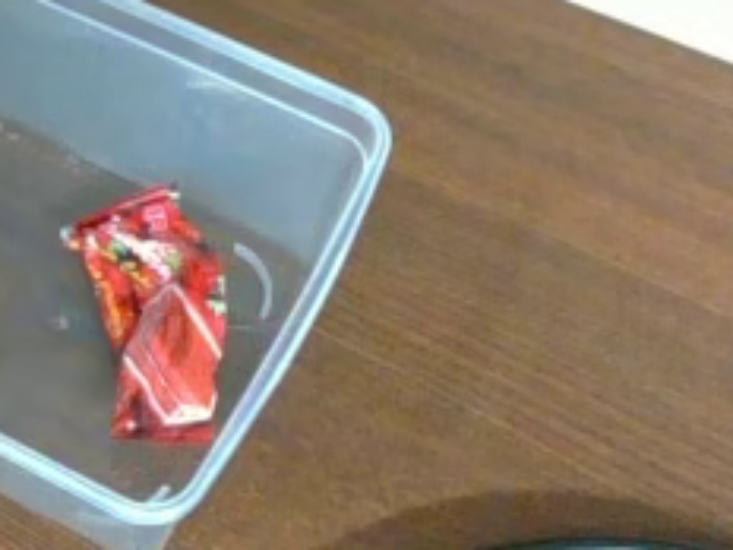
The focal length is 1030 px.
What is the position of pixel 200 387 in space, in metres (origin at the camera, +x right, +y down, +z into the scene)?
(-0.065, 0.044, 0.401)

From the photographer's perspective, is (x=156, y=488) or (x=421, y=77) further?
(x=421, y=77)

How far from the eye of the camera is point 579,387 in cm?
47.4

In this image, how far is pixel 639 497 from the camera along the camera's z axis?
0.452 meters

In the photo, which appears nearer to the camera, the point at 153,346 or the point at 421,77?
the point at 153,346

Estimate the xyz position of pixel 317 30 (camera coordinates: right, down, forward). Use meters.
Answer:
(-0.028, -0.126, 0.554)

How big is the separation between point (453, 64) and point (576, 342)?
16.2 cm

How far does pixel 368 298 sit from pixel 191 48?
0.447ft

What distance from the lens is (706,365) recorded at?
19.40 inches

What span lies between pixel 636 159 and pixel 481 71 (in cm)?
8.7

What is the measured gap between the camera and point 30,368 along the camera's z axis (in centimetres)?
41.5

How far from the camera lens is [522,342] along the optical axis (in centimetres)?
48.0

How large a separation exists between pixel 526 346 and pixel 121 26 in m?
0.222

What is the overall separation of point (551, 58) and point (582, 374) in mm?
180

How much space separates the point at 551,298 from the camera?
0.495 m

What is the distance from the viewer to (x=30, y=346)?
421 millimetres

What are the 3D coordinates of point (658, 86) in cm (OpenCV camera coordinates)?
(14.0, -9.2, 57.6)

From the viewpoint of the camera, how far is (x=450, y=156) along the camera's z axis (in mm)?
527

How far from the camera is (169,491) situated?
1.313ft

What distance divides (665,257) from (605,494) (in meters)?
0.126
